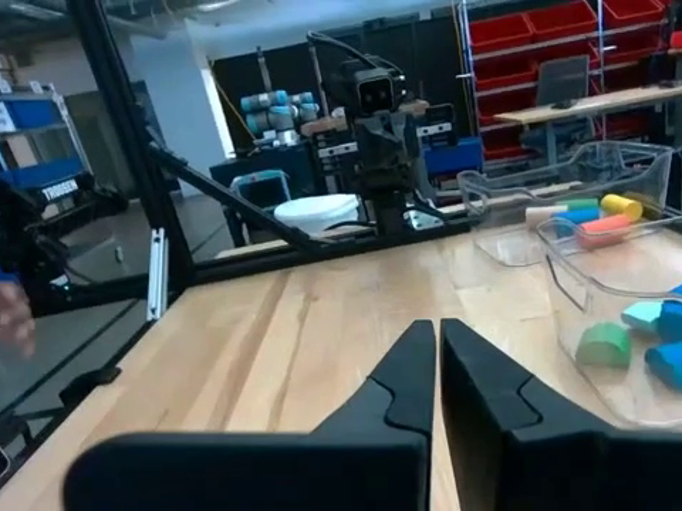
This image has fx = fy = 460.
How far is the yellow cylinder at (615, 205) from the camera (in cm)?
62.4
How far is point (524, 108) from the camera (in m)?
3.736
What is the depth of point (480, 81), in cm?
365.3
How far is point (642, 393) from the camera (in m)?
0.336
